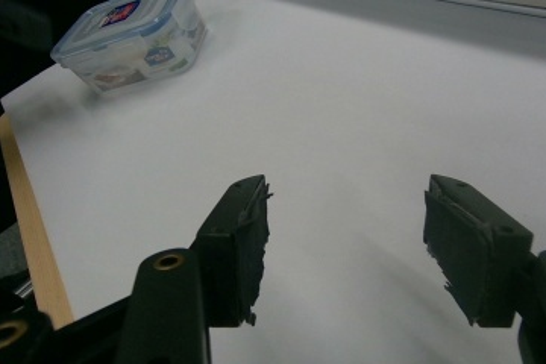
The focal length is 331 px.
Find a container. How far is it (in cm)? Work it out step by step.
Pixel: (129, 40)
Edges: (54, 60), (203, 23)
Size in pixels = sqrt((203 - 54)^2 + (60 - 23)^2) = 154 px
Actual size ≈ 13.3 cm
Depth = focal length * actual size / size in pixels = 331 * 13.3 / 154 = 28.6 cm
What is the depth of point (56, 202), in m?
0.247
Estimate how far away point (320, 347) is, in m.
0.139
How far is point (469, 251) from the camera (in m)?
0.077
